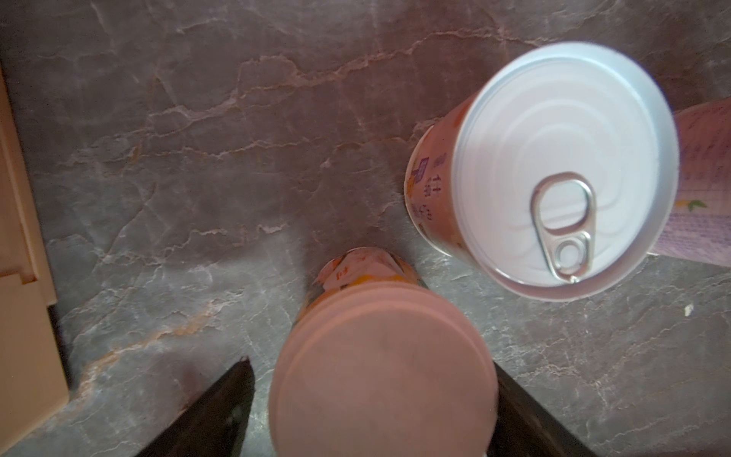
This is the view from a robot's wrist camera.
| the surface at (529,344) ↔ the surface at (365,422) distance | 0.13 metres |
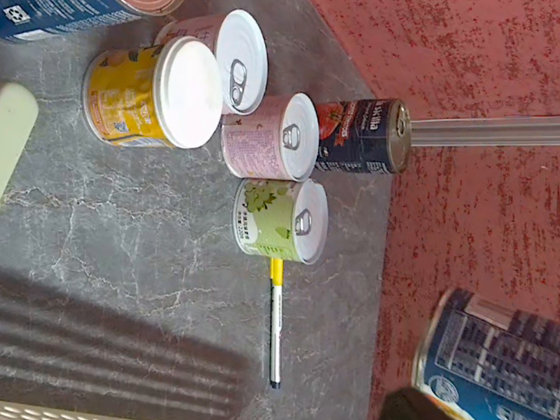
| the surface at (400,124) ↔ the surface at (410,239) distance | 0.43 metres |
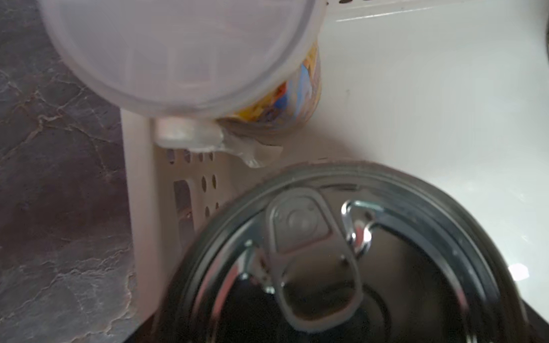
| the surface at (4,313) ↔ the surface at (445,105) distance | 0.30 metres |
